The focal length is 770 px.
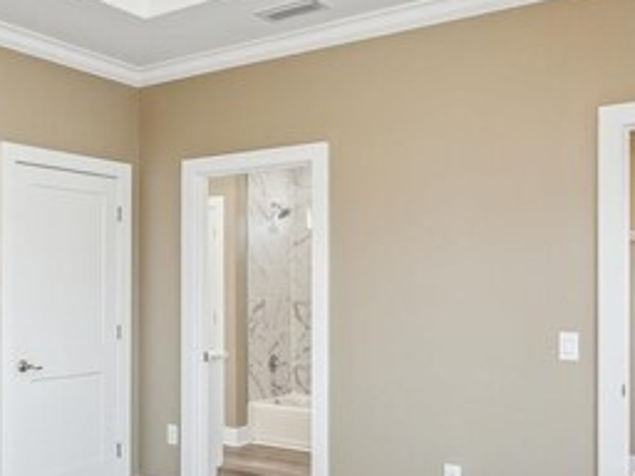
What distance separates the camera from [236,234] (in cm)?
687

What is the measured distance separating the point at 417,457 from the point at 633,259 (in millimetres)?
2873

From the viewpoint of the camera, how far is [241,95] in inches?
186

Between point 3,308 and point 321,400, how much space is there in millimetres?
1826

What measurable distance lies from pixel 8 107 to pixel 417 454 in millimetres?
2903

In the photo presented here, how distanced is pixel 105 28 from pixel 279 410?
3.82m

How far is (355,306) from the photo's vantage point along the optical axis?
4.26 m

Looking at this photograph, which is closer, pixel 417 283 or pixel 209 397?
pixel 417 283

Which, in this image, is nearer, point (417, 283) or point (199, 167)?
point (417, 283)

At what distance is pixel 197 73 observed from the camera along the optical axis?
16.0ft

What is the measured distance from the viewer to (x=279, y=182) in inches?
291

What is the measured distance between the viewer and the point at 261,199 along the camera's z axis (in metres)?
7.40

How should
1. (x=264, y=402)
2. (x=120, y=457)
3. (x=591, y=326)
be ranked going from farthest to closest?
1. (x=264, y=402)
2. (x=120, y=457)
3. (x=591, y=326)

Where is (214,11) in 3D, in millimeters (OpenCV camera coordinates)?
(-550, -1169, 4030)

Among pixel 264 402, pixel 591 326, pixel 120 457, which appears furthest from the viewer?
pixel 264 402

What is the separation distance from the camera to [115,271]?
4862 millimetres

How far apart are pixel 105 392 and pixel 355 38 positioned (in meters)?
2.62

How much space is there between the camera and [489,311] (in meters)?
3.91

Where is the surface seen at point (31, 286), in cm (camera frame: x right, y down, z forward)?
(-166, 28, 426)

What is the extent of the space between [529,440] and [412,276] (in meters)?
0.97

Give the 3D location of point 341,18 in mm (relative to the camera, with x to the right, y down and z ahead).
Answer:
(100, -1161, 4247)

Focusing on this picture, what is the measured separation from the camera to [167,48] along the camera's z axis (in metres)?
4.62
